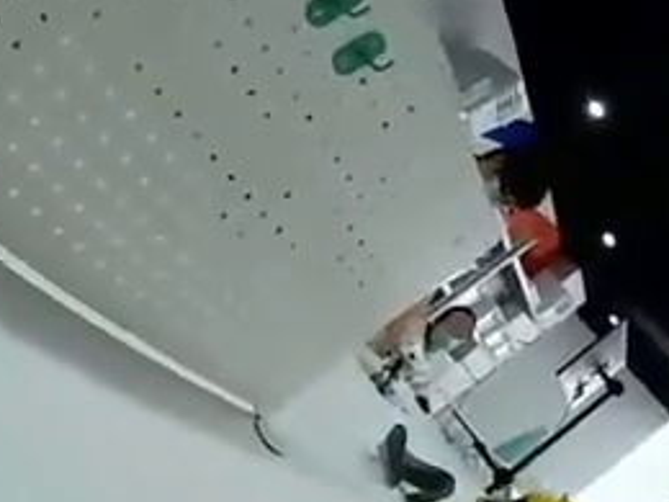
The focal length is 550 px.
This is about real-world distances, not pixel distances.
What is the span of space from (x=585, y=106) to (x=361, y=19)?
149.08 inches

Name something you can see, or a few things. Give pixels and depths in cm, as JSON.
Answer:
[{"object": "white perforated mounting plate", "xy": [111, 111], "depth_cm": 36.5}]

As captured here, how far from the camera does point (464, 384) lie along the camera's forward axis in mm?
4783

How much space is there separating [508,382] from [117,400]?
16.814ft

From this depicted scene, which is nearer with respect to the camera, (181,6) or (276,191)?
(181,6)

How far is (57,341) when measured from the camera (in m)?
0.393

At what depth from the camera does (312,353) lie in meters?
0.627

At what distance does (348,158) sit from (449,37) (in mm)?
3080

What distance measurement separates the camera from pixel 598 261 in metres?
4.706

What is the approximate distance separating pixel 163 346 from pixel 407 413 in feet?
4.305

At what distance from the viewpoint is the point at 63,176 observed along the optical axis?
1.230 ft

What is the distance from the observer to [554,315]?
16.143 ft

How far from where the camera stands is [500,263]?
3864 mm

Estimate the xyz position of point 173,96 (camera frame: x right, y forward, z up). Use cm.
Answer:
(-12.4, 38.0, 11.4)

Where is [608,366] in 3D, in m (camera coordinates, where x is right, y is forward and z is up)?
(1.212, 2.157, -0.503)

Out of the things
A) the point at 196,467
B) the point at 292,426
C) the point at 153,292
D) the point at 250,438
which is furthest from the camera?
the point at 292,426

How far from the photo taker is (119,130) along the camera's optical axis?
1.235ft
